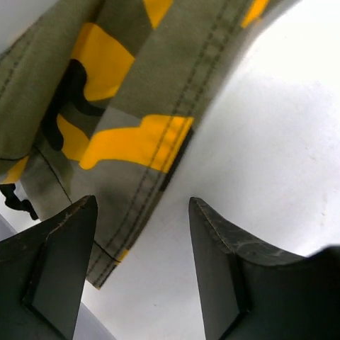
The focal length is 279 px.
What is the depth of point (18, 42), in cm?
11.7
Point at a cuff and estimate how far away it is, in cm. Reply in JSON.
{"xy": [123, 135], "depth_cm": 14.6}
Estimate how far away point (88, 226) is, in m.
0.133
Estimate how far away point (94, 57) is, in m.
0.150
